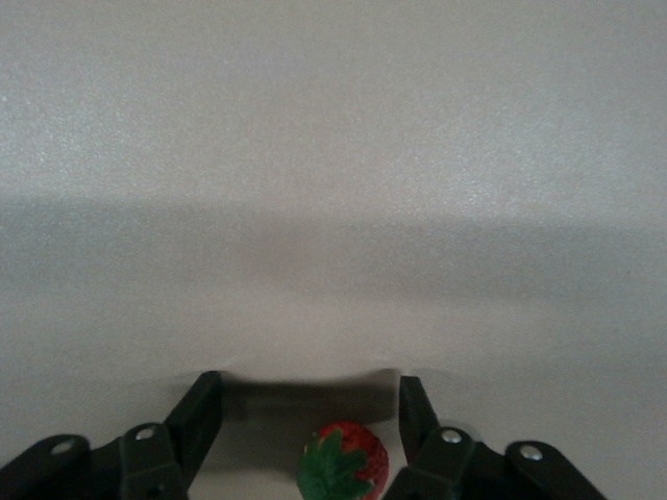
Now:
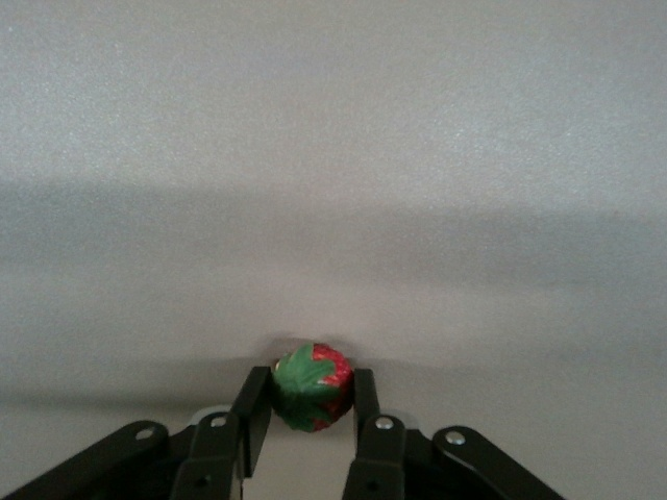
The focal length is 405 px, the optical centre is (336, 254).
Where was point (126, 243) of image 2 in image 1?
[126, 318]
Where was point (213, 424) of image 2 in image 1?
on the gripper
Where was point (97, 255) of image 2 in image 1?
[94, 332]
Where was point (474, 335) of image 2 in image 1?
[490, 402]
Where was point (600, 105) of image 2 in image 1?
[609, 169]
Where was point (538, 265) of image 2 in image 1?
[552, 328]
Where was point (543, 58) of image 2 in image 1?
[552, 124]
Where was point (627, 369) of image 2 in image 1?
[645, 430]
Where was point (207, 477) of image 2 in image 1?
on the gripper
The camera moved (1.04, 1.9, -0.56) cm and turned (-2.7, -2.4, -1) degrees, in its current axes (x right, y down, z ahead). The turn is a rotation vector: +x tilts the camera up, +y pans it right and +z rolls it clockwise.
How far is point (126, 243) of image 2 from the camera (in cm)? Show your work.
Match in image 1: (126, 318)
Lens distortion: small
Without the rotation = (126, 318) rotated by (2.7, 2.4, 1) degrees = (147, 294)
Shift in y = 294 - 243 = 51 px
Pixels from centre = 294 - 254 = 40 px
Depth = (focal length * move down - pixels from centre * move ahead) / shift = (405 * 1.9 - 40 * (-0.56)) / 51 = (769.5 - (-22.4)) / 51 = 791.9 / 51 = 15.5 cm
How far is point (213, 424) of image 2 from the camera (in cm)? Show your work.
Match in image 1: it moves with the camera, so can't triangulate
Estimated depth ~ 11.6 cm
